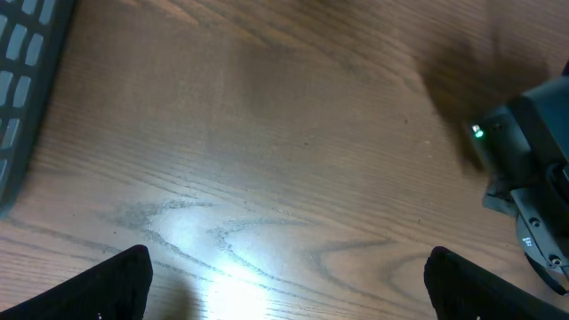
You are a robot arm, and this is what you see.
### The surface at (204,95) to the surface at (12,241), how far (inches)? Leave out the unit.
9.7

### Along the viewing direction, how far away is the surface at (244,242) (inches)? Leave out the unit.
13.1

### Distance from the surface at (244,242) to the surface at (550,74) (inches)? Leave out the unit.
17.4

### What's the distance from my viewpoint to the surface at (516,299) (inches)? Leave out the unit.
2.4

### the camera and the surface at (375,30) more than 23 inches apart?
No

